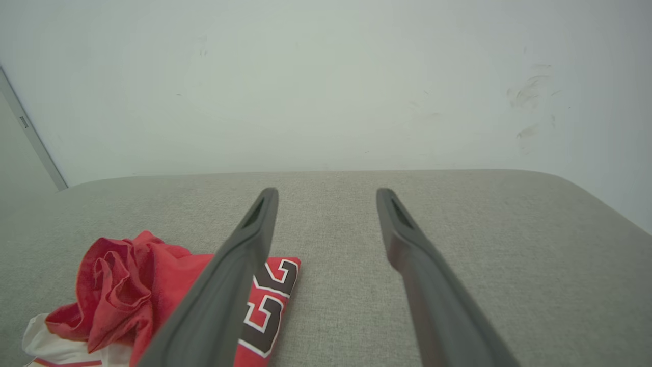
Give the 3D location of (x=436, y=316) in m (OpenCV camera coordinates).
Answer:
(0.028, 0.034, 0.061)

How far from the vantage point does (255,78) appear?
0.610 metres

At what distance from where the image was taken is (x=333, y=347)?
0.643 feet

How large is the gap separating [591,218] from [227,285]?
0.446m

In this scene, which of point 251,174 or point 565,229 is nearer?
point 565,229

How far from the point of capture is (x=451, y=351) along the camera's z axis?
54 millimetres

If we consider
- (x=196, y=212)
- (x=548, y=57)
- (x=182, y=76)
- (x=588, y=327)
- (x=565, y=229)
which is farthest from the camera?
(x=182, y=76)

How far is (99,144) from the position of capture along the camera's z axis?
78.7cm

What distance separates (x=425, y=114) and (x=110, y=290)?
0.613m

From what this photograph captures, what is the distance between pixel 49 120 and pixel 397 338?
1176 mm

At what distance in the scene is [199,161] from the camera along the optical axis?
29.23 inches

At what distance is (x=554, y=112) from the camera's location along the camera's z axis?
53.0cm

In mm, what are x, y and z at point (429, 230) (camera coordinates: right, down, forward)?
(130, 61, 304)

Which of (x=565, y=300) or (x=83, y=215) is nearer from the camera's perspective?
(x=565, y=300)

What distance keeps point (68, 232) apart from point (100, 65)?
1.773 ft

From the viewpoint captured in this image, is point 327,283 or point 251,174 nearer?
point 327,283

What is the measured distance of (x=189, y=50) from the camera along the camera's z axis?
60.6cm

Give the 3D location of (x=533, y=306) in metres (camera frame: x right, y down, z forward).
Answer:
(0.185, 0.111, 0.210)

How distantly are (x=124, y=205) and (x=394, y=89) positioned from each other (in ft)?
1.945

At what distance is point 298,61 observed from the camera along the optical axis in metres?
0.578

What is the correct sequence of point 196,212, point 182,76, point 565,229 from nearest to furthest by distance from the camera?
1. point 565,229
2. point 196,212
3. point 182,76

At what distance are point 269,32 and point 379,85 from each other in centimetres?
27.6

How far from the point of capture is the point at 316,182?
17.95 inches
